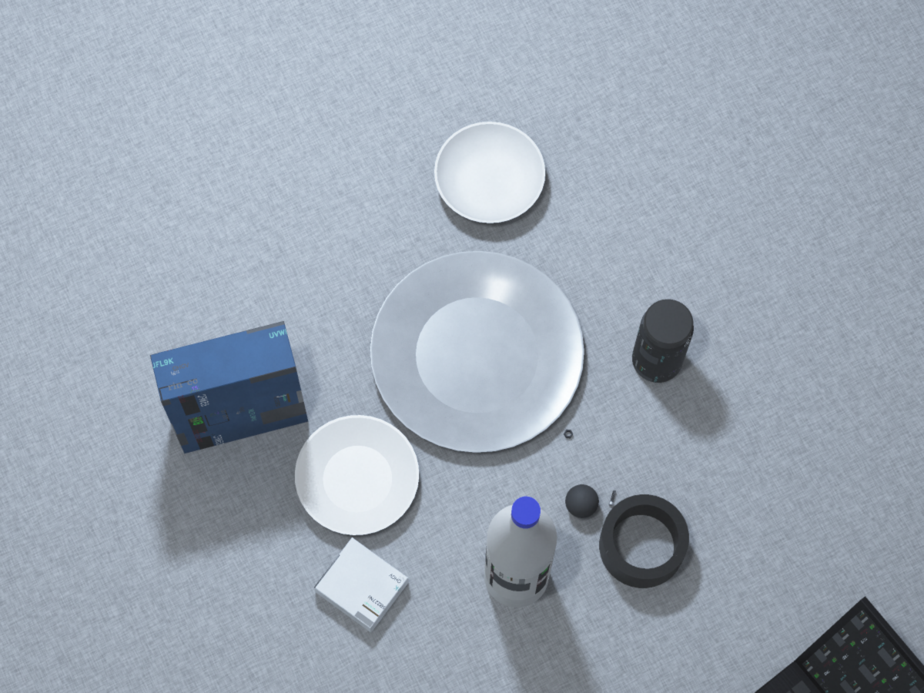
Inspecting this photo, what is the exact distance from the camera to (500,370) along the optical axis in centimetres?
236.3

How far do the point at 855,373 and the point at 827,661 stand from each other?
0.377m

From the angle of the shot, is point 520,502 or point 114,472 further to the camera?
point 114,472

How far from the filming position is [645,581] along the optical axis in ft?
7.367

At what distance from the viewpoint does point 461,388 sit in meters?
2.355

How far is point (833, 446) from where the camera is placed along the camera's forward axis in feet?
7.669

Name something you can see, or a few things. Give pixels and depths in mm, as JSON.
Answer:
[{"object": "bowl", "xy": [490, 172], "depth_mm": 2451}, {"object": "bottle", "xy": [519, 553], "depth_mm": 2070}]

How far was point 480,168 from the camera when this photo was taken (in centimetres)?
245.3

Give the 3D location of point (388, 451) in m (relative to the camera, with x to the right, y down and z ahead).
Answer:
(-0.088, 0.126, 2.323)

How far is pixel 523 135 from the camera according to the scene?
7.992ft

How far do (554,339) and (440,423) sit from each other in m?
0.176

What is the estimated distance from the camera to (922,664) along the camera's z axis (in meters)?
2.058

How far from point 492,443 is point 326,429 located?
19.9 cm

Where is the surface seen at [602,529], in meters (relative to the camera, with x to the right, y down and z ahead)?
(0.163, 0.212, 2.254)

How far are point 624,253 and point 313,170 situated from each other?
1.330 ft

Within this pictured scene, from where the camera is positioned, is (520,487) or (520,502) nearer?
(520,502)

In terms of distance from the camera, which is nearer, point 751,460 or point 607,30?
point 751,460

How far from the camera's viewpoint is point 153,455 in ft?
7.638
